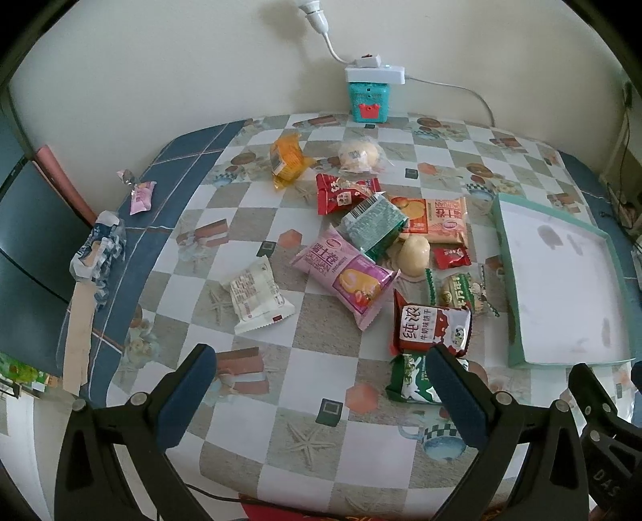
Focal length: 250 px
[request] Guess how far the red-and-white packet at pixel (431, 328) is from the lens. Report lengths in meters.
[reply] 0.198
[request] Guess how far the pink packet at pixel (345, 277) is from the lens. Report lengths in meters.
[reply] 0.233
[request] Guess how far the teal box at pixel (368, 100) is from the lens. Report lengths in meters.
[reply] 0.388
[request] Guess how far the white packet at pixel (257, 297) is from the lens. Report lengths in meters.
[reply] 0.252
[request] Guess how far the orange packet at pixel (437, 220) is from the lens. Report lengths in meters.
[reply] 0.258
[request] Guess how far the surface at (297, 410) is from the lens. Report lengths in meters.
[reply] 0.207
